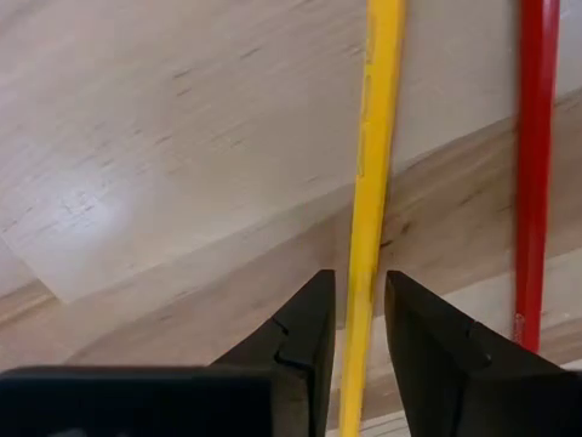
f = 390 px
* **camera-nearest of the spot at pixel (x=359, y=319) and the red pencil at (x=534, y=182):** the red pencil at (x=534, y=182)
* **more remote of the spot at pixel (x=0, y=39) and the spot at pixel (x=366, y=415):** the spot at pixel (x=366, y=415)
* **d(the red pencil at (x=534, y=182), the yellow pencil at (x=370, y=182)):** 4.1 centimeters
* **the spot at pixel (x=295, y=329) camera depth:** 7.0 centimeters
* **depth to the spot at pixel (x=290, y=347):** 6.4 centimeters
